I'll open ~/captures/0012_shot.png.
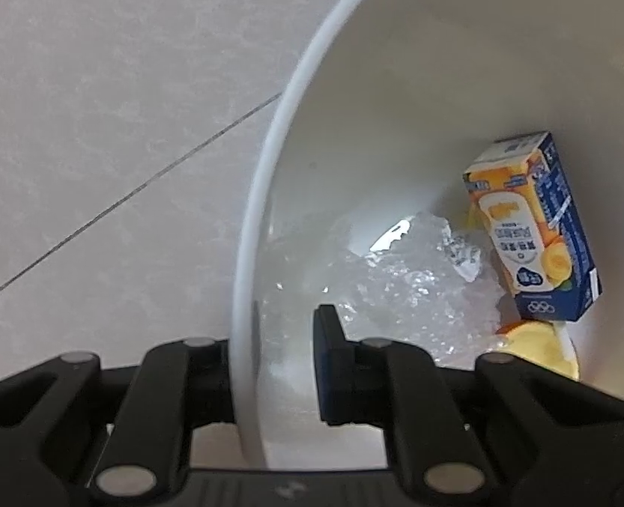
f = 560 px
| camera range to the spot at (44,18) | 41.5 centimeters |
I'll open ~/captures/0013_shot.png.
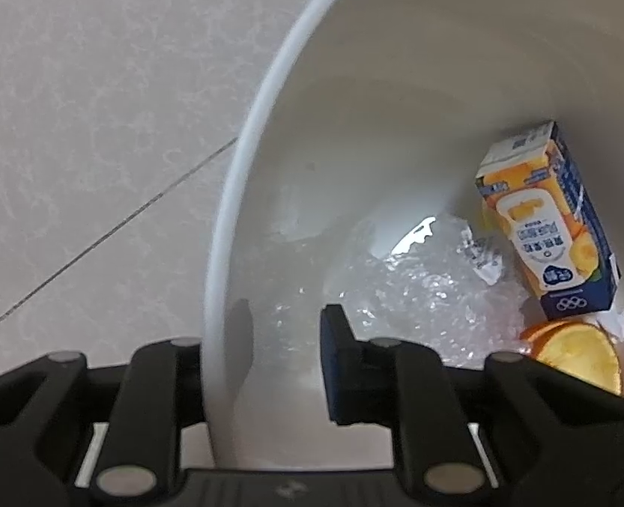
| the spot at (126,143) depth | 40.5 centimeters |
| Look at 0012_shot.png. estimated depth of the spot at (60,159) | 39.7 centimeters |
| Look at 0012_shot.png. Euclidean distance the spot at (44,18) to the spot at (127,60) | 9.8 centimeters |
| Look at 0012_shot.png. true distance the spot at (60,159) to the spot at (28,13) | 14.9 centimeters |
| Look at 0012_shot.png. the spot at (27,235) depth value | 38.7 centimeters |
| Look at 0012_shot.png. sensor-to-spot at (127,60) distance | 41.1 centimeters |
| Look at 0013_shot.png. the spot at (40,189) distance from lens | 40.2 centimeters |
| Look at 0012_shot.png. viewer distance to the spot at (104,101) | 40.5 centimeters |
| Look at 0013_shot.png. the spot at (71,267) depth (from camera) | 39.2 centimeters |
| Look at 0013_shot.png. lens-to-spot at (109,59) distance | 41.7 centimeters |
